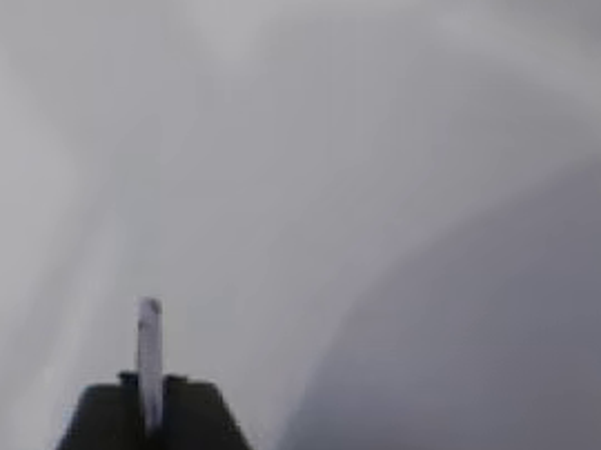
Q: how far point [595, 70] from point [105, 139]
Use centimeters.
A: 18.0
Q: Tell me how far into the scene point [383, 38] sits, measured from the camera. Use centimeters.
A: 37.0
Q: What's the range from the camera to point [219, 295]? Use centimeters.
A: 37.1
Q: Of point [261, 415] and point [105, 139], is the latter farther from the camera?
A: Yes
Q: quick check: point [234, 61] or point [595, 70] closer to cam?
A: point [595, 70]
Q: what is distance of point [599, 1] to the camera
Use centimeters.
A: 33.9
